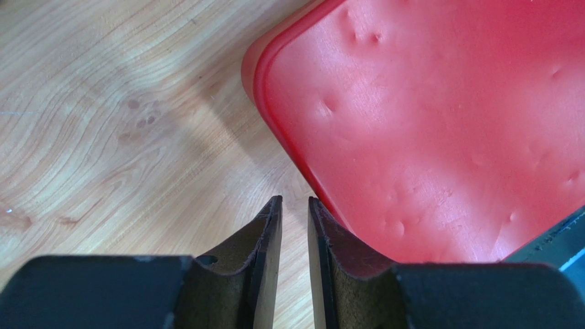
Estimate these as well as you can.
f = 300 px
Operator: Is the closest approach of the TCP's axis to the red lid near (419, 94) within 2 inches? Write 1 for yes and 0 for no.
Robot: 0
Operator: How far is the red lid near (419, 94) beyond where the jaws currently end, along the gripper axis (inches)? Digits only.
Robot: 1.6
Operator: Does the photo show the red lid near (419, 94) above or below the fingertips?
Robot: above
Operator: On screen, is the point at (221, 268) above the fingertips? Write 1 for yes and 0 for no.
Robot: 0
